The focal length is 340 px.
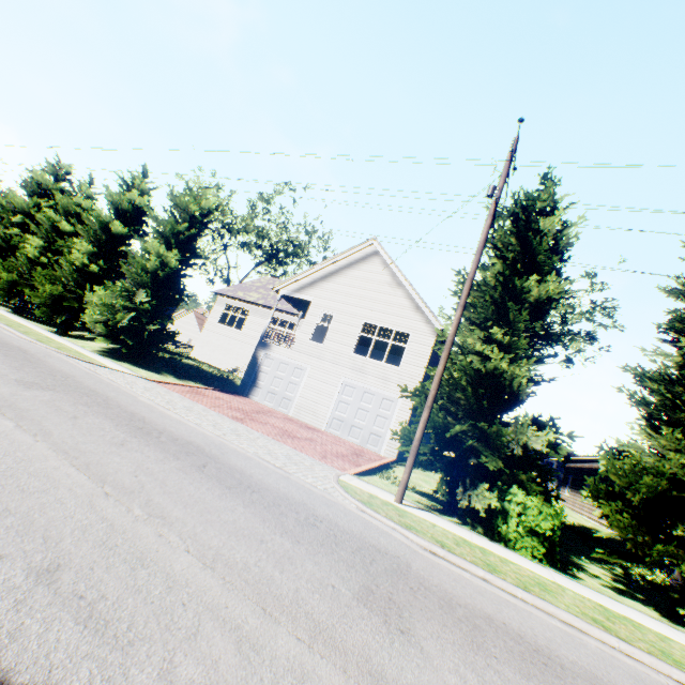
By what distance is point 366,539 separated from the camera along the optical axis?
5660mm

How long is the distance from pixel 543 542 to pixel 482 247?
830cm

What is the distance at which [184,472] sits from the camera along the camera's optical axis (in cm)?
552

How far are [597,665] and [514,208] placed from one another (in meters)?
12.5

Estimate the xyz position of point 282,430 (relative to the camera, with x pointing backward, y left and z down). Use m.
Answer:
(-14.25, 2.52, 3.67)

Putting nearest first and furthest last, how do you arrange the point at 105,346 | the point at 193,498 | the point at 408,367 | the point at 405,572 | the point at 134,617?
the point at 134,617 < the point at 193,498 < the point at 405,572 < the point at 408,367 < the point at 105,346

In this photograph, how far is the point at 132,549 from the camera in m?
3.10

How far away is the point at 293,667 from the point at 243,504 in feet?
9.46

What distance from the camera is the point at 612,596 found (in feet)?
27.5

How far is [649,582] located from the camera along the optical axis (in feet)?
36.1

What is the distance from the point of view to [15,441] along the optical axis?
4336 millimetres

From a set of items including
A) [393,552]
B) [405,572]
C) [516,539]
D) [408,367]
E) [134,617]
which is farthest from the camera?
[408,367]

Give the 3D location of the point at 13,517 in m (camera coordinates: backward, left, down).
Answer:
(-2.92, 2.81, 1.49)

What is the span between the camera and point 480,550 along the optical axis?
745cm

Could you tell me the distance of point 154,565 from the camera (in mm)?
3002

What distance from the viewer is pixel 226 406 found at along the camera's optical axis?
1542 centimetres

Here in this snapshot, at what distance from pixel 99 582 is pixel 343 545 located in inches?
131

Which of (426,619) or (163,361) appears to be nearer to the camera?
(426,619)

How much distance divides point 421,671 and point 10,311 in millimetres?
30088

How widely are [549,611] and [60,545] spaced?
692 cm

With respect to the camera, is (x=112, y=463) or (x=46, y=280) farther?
(x=46, y=280)

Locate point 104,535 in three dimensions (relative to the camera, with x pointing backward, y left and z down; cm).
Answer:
(-315, 219, 177)

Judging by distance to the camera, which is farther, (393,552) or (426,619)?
(393,552)
